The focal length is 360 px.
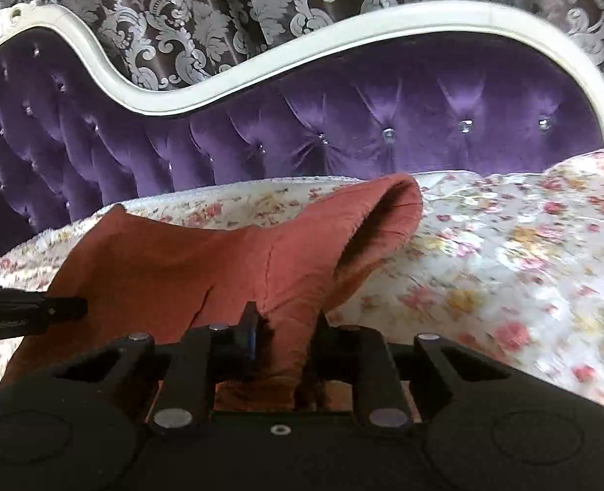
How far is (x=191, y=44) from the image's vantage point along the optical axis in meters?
0.579

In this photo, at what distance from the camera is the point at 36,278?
1.552 feet

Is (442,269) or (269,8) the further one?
(269,8)

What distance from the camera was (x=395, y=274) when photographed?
287 mm

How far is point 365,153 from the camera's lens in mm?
438

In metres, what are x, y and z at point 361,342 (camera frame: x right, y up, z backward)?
(0.015, -0.025, -0.090)

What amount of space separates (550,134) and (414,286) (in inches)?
10.63

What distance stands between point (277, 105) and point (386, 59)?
6.16 inches

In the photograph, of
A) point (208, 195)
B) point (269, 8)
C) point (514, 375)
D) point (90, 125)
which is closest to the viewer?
point (514, 375)

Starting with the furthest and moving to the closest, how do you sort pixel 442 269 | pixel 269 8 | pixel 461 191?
pixel 269 8, pixel 461 191, pixel 442 269

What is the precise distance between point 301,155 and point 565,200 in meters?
0.330

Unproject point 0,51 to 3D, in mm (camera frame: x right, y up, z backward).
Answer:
(-690, 440, -529)

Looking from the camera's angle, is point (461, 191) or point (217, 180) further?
point (217, 180)

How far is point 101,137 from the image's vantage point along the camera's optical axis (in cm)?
60.5

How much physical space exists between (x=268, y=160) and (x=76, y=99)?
1.442 ft

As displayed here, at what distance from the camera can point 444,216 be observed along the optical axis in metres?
0.334

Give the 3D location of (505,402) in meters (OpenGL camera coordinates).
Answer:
(0.039, -0.030, -0.057)

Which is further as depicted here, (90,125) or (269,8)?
(90,125)

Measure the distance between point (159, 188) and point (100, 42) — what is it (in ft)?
1.092

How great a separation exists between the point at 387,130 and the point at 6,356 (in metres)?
0.542

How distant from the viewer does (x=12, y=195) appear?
62.8 centimetres

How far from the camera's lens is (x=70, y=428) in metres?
0.047

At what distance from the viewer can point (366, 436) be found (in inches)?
2.15
